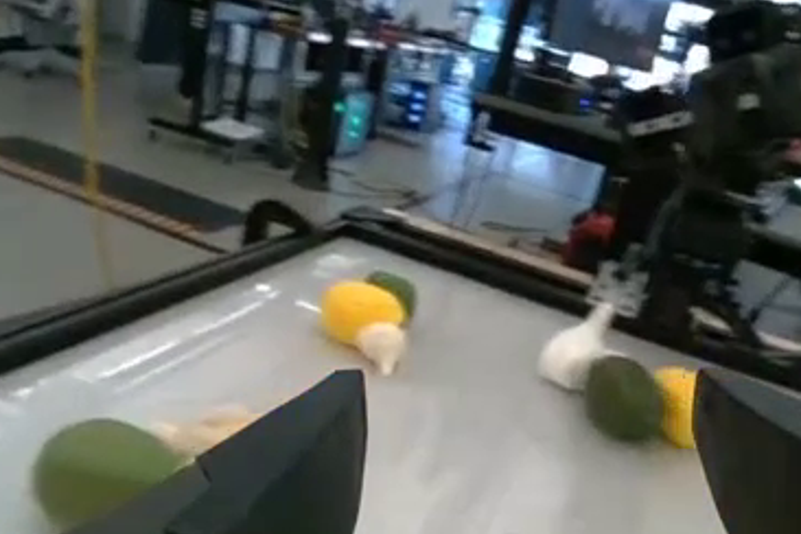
**Question:** To put the yellow fruit at <362, 305> on the opposite side of the dark green oval toy fruit at <620, 388> in the camera's view, should it be moved left or right?
**Answer:** right

**Question:** Would the yellow fruit at <362, 305> have to move leftward in the image to sit directly above or below the dark green oval toy fruit at <620, 388>?
**Answer:** no

